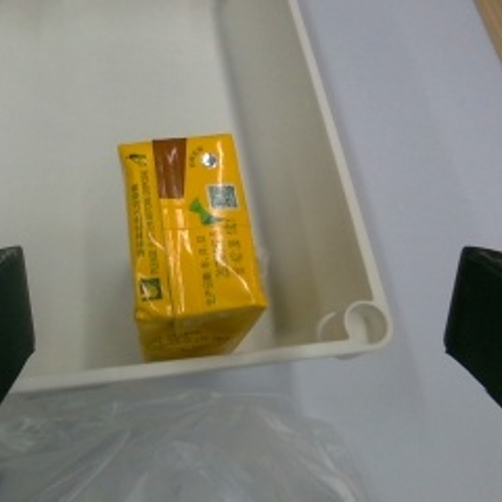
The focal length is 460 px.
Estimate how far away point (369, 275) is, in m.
0.174
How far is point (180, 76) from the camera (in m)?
0.309
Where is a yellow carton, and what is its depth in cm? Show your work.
Position in the image: (199, 306)
Endpoints: (132, 253), (251, 241)
Apparent size = √((251 − 132)² + (253 − 241)²) = 120 px
Real size ≈ 3.7 cm
Distance from the camera = focal length × real size / apparent size = 460 × 3.7 / 120 = 14.2 cm
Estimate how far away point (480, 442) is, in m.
0.233
